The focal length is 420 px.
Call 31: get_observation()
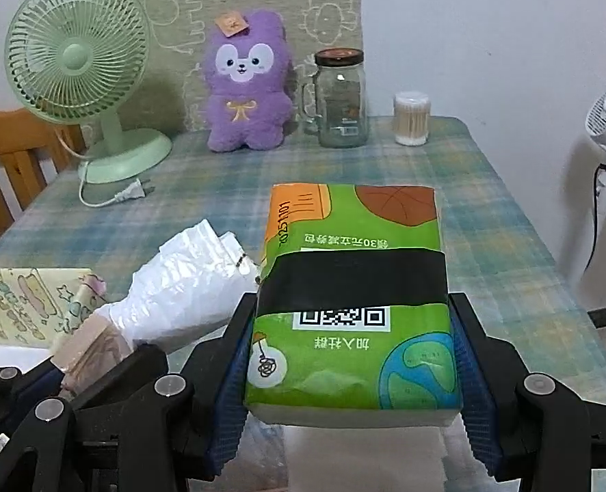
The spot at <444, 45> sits 62.1 cm from the camera.
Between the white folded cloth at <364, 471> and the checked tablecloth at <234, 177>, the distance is 44.8 cm.
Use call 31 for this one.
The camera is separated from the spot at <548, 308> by 32.6 cm.
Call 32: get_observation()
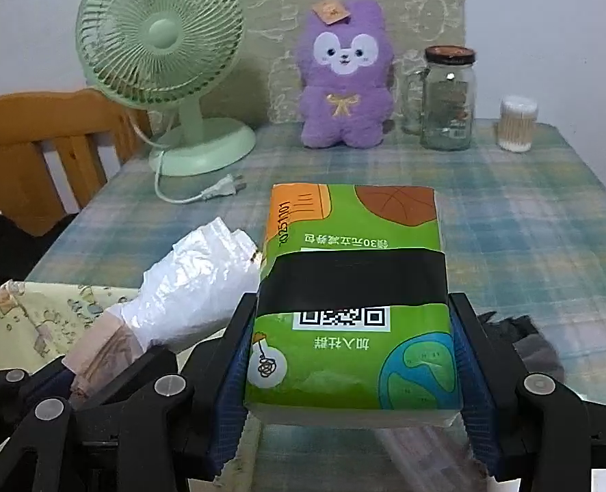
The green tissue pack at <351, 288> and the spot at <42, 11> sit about 84.5 cm from each other.
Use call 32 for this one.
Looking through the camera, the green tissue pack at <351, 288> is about 10.6 cm away.
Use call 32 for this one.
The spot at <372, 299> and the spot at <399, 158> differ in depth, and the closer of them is the spot at <372, 299>.
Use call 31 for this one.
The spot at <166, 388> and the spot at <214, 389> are 1.0 cm apart.
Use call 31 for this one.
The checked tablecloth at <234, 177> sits 57.8 cm from the camera.
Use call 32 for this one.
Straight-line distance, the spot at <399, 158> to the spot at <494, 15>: 28.4 cm.
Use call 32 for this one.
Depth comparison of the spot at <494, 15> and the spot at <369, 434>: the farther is the spot at <494, 15>.
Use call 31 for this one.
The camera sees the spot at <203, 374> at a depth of 8.8 cm.
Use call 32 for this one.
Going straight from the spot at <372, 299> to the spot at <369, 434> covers 19.7 cm.
